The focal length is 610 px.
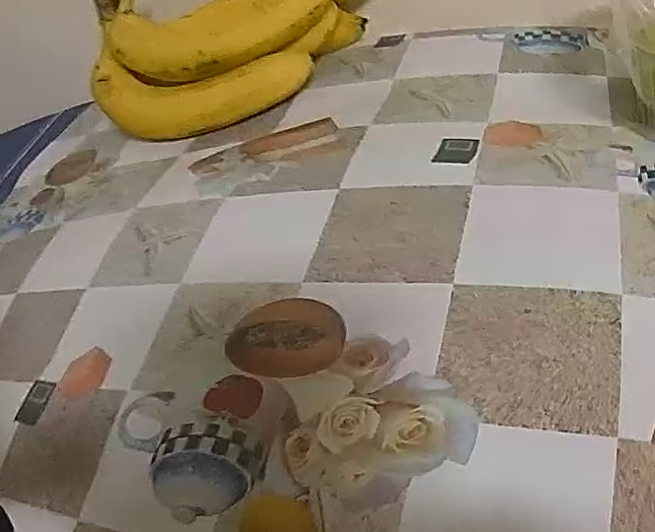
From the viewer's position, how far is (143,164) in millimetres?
407

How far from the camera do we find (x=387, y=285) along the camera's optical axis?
25.0cm

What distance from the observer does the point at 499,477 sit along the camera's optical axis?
17.7cm

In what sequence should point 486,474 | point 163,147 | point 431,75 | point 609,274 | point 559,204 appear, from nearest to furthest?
1. point 486,474
2. point 609,274
3. point 559,204
4. point 431,75
5. point 163,147

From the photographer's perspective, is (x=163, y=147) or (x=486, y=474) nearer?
(x=486, y=474)

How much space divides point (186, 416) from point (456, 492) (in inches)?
4.50

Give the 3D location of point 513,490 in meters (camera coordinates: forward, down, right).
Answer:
(0.172, 0.068, 0.059)

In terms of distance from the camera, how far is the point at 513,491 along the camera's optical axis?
6.79 inches

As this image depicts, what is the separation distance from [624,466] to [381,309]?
11.3cm

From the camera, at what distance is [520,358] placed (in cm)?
20.6

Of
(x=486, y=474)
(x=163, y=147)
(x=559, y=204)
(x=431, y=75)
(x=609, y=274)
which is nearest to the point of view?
(x=486, y=474)

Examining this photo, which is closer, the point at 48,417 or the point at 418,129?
the point at 48,417

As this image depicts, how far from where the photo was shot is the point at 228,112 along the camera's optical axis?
15.45 inches

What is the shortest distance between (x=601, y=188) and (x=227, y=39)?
24.6 cm

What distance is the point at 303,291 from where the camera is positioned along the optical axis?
263mm

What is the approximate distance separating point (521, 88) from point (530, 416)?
0.222 m

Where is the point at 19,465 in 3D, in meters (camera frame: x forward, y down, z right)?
(0.249, 0.085, -0.148)

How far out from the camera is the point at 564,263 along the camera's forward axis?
0.230 metres

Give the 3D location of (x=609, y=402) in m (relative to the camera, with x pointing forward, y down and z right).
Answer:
(0.183, 0.042, 0.094)

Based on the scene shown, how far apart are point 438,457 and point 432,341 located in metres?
0.049

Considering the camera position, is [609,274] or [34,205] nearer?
[609,274]

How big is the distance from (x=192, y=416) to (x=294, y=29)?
0.864ft

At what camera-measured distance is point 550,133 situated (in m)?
0.296
